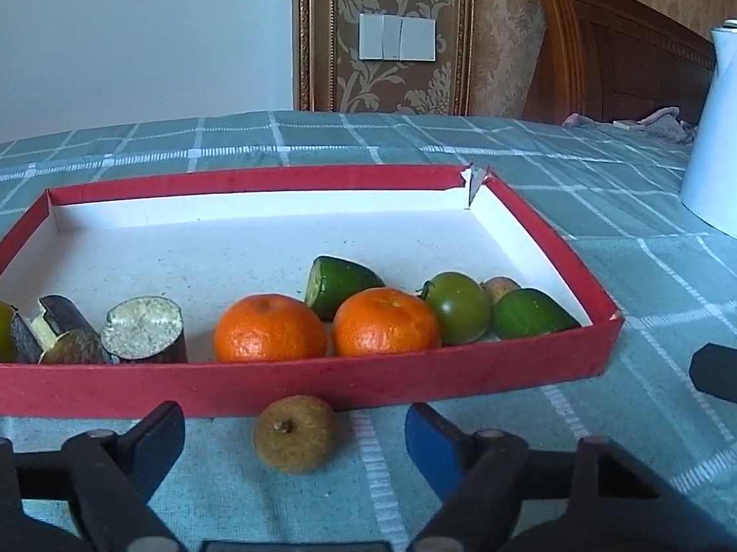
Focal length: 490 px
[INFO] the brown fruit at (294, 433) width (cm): 2.8
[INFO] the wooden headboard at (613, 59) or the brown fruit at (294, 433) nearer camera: brown fruit
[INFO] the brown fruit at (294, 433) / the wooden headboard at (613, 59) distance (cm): 138.7
